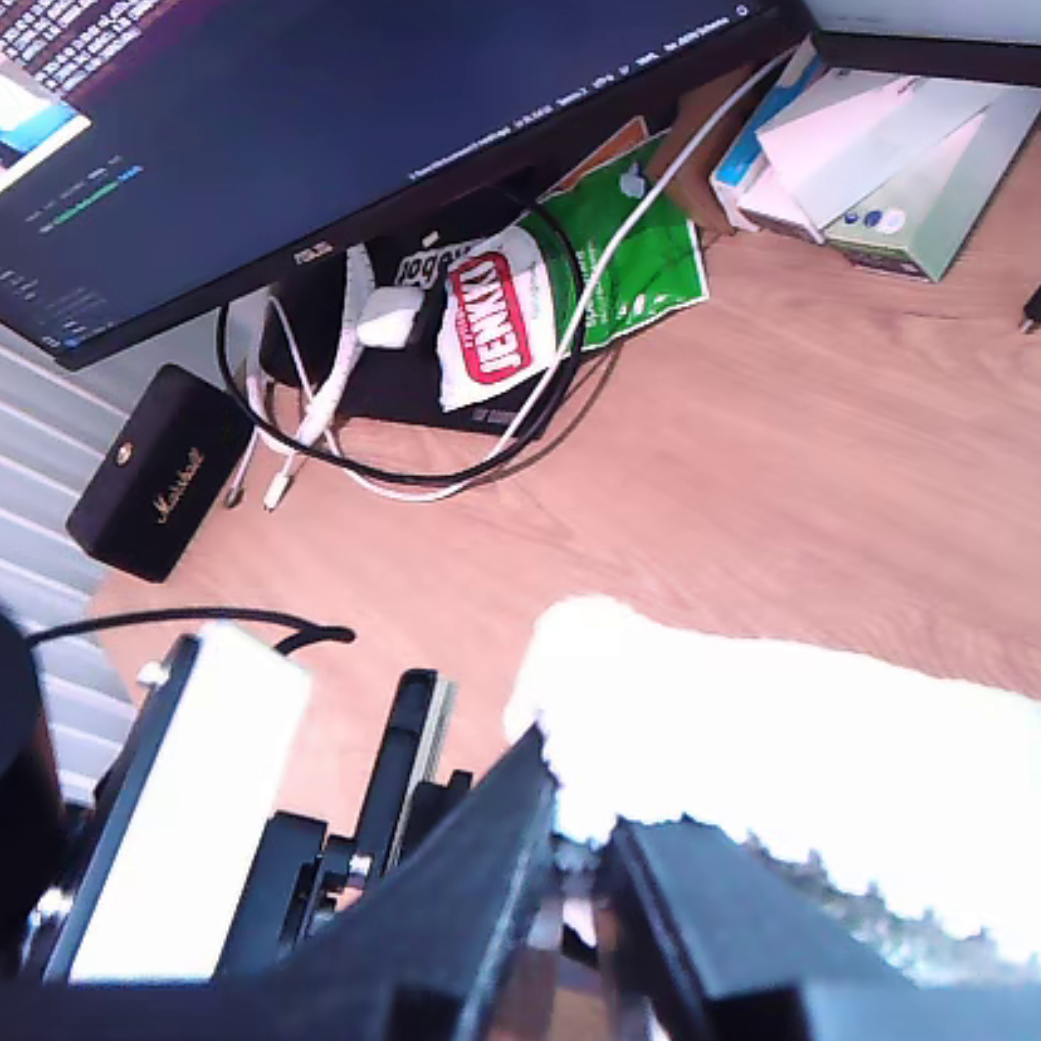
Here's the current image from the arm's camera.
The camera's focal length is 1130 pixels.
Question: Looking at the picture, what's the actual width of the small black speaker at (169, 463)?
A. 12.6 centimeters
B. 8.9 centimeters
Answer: B

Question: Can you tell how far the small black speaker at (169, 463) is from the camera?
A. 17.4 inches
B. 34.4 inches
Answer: B

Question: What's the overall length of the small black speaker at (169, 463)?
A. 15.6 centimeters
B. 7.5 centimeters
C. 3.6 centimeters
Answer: A

